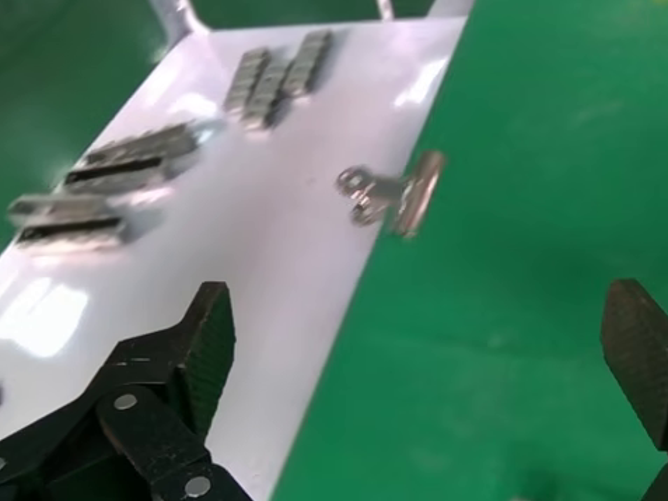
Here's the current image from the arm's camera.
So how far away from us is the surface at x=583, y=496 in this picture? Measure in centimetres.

23.9cm.

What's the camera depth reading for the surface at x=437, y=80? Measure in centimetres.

61.0cm.

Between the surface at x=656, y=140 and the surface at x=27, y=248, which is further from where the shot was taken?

The surface at x=27, y=248.

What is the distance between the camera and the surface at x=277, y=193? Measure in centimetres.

56.5cm.

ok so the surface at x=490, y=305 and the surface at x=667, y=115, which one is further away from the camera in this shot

The surface at x=667, y=115.

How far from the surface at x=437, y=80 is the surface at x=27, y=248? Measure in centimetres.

43.6cm.

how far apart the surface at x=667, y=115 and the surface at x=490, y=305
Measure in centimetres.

17.6cm.

